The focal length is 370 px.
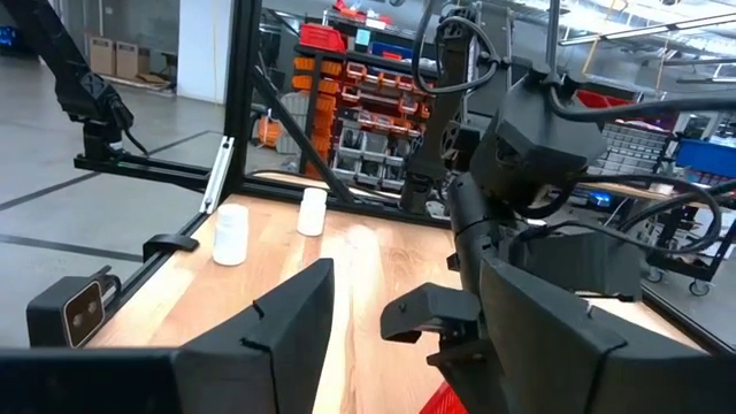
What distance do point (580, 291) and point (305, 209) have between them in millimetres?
450

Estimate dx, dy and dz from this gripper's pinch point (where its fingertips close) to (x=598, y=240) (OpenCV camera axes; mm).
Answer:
(117, -1, 97)

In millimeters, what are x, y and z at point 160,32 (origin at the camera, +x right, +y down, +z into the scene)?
(-2892, -2446, 5083)

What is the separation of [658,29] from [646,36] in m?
0.25

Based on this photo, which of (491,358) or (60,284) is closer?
(491,358)

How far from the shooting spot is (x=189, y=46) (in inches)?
199.22

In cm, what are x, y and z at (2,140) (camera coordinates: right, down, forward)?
(-307.8, -58.0, 309.2)

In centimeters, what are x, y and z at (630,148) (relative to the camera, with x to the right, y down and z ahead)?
(178.3, -41.7, 251.8)

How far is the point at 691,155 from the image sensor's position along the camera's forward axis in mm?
2818

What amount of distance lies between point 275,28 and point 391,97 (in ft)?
9.99

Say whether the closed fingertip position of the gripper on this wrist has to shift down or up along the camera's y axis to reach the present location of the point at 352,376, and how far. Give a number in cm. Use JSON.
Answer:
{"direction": "down", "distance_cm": 13.4}

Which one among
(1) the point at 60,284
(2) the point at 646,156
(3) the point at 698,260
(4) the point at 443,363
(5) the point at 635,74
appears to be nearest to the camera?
(4) the point at 443,363

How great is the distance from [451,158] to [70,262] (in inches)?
83.22

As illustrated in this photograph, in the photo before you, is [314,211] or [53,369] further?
[314,211]

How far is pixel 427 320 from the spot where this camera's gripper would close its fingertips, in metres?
0.09

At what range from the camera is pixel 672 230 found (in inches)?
121.21

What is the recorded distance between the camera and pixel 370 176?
239.0 cm

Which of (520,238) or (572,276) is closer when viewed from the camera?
(572,276)

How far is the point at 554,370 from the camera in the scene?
70mm

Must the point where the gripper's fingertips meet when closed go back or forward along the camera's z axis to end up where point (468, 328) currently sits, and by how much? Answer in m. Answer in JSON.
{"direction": "forward", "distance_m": 0.095}

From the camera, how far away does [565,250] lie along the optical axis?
0.22 m

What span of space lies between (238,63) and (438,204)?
47.4 cm

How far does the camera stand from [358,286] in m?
0.49

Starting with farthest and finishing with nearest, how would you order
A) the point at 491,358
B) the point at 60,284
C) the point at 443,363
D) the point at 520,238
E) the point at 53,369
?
the point at 60,284
the point at 520,238
the point at 443,363
the point at 491,358
the point at 53,369

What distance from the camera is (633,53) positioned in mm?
4306

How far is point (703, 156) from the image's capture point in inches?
109.33

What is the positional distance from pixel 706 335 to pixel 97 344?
733 mm
